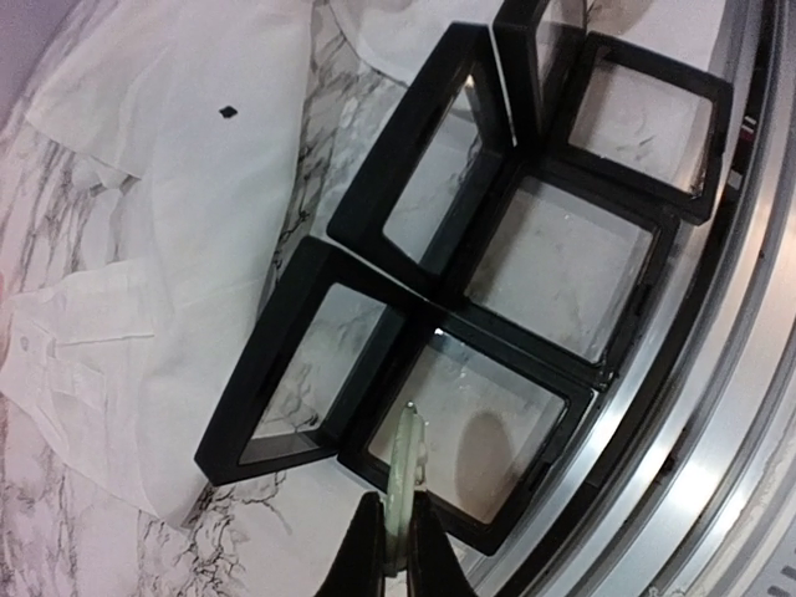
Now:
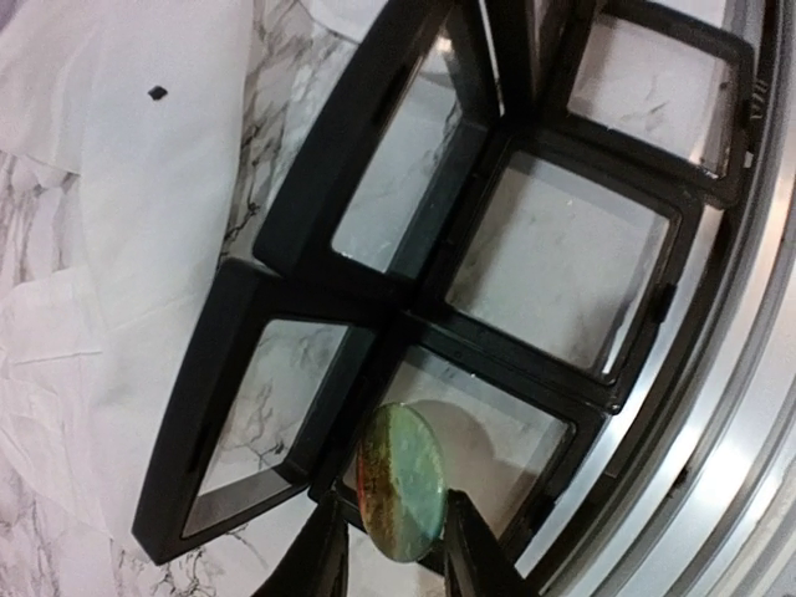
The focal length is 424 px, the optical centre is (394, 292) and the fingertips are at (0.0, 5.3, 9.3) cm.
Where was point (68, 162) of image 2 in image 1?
[131, 166]
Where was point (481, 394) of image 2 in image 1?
[491, 374]
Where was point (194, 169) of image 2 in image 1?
[259, 177]
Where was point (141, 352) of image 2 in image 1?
[200, 327]
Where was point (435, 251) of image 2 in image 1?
[457, 254]
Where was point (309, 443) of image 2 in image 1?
[344, 407]
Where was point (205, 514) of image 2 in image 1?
[257, 451]
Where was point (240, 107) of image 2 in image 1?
[299, 128]
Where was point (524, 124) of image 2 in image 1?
[532, 154]
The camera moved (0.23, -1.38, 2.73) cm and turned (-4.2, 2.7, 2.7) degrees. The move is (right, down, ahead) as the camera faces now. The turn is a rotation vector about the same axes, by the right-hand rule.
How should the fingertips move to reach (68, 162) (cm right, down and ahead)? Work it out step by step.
In image 1: (131, 166)
Lens distortion: too large to triangulate
Depth ≈ 17.7 cm
Right of the camera ≈ -17.8 cm
Down from the camera ≈ -7.1 cm
From the fingertips = (right, down, depth) - fingertips = (-17.8, -7.1, 17.7) - (0.0, 5.3, 9.3) = (-17.8, -12.4, 8.4) cm
Between the fingers? no
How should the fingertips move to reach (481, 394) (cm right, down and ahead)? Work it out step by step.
In image 1: (491, 374)
Lens distortion: small
With the camera's turn undone = (491, 374) rotated by (4.2, -2.7, -2.7) degrees = (472, 337)
Shift in y = 337 - 394 = -57 px
Pixels from centre = 337 - 292 = 45 px
Depth = (focal length * move down - pixels from centre * move ahead) / shift = (424 * (-1.38) - 45 * 2.73) / (-57) = (-585.12 - 122.85) / (-57) = -707.97 / (-57) = 12.4 cm
Right of the camera = (x - centre x) * depth / focal length = (481 - 394) * 12.4 / 424 = 2.5 cm
Down from the camera = (y - centre y) * depth / focal length = (394 - 292) * 12.4 / 424 = 3.0 cm
From the fingertips = (right, down, depth) - fingertips = (2.5, 3.0, 12.4) - (0.0, 5.3, 9.3) = (2.5, -2.3, 3.1) cm
Between the fingers? no
